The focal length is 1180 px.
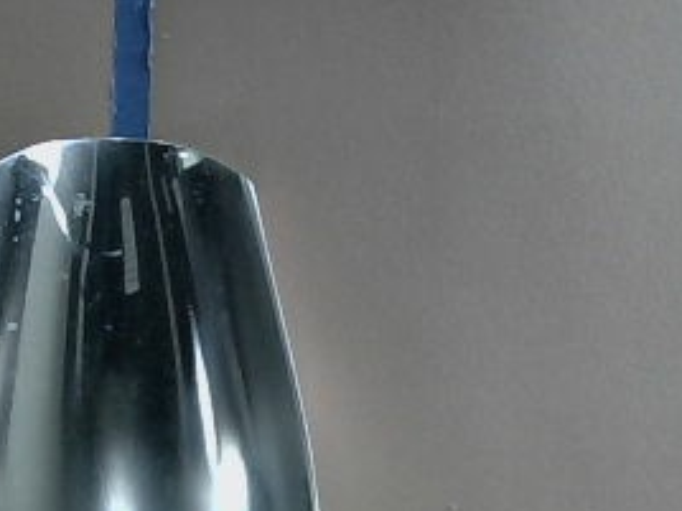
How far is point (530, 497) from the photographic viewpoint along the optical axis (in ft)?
1.062

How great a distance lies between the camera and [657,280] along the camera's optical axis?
32.9 centimetres

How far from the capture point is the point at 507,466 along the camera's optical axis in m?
0.323

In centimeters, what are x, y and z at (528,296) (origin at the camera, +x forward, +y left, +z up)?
(32.4, -4.9, -1.1)

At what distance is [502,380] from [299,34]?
0.352 feet

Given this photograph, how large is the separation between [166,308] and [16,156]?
0.179 ft

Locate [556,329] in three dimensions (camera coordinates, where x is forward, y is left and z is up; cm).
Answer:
(32.5, -5.7, -2.0)

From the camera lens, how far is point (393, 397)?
0.319 m

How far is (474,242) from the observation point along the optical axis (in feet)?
1.057

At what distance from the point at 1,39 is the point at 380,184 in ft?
0.354

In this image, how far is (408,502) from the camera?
31.9 cm

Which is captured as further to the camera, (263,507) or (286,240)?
(286,240)

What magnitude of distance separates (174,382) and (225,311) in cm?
2.3

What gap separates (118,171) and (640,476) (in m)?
0.162

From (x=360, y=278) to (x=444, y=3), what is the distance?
76 millimetres

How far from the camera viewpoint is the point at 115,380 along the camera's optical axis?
0.287m

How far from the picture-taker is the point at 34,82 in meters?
0.306

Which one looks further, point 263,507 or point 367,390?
point 367,390

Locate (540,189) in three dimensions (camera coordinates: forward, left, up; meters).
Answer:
(0.325, -0.053, 0.017)

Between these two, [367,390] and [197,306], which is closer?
[197,306]

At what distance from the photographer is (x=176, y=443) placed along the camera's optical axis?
28.8 cm
